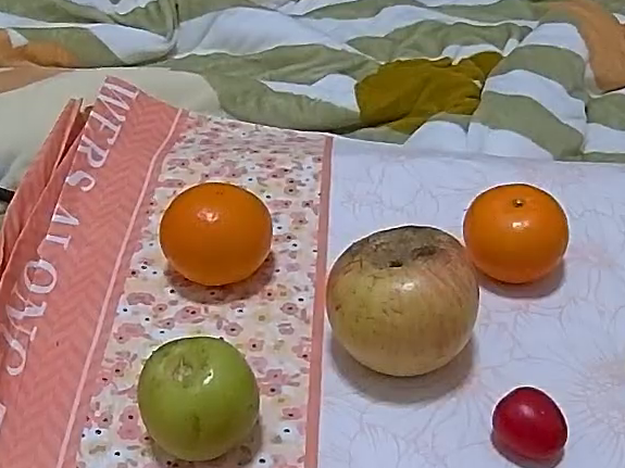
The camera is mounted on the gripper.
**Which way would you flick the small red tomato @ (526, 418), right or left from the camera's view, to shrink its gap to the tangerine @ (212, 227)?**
left

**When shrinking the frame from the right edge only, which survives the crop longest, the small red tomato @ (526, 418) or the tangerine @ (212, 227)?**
the tangerine

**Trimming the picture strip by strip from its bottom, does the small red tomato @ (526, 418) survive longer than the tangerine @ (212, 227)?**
no

